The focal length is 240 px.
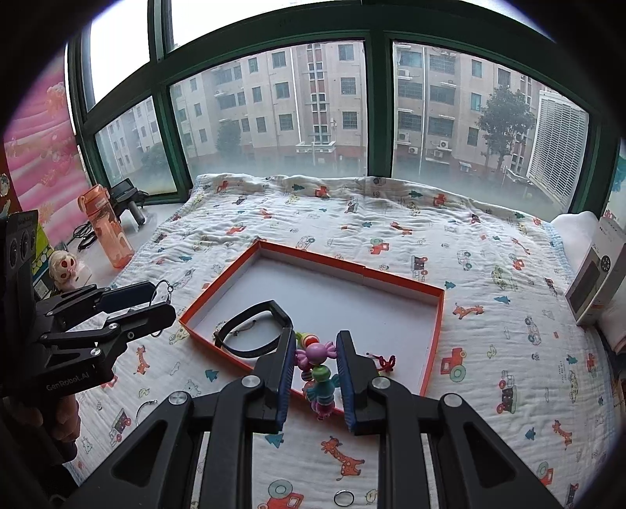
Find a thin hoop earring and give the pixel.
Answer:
[146, 409]

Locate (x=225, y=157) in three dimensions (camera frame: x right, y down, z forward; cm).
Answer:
(-26.0, -33.1, 61.4)

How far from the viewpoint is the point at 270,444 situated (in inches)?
7.50

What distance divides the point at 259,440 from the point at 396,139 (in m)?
0.589

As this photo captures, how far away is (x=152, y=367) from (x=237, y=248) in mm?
266

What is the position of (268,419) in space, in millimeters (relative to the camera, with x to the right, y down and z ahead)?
(-14, 47, 65)

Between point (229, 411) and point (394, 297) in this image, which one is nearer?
point (229, 411)

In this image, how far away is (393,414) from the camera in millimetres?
61

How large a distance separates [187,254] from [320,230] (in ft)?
0.895

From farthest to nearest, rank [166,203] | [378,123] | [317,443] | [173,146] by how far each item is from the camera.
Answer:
[166,203] → [173,146] → [378,123] → [317,443]

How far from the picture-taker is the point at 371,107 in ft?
1.346

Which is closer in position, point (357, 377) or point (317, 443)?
point (357, 377)

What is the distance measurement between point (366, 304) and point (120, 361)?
38.2cm

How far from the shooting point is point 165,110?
503 millimetres

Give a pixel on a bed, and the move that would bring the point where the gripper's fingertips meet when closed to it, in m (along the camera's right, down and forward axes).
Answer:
[391,235], offset (0.143, -0.102, 0.298)

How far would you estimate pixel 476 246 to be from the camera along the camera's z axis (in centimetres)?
38.2

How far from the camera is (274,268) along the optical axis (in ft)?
1.266

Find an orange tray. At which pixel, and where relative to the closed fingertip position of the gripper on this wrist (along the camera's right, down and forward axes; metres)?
[432,345], offset (0.134, 0.047, 0.111)

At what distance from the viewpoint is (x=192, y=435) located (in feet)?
0.197

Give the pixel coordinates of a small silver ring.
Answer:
[343,498]

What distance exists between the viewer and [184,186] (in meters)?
0.676
